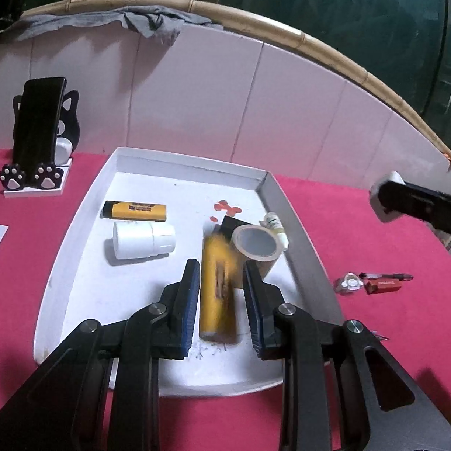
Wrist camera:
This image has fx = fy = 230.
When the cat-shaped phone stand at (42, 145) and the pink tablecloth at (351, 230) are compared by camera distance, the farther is the pink tablecloth.
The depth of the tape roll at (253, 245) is 21.1 cm.
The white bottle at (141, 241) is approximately 3.5 cm in width.
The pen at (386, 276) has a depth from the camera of 27.8 cm.
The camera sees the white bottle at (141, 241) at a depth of 19.6 cm.
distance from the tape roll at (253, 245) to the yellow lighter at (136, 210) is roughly 13.8 cm
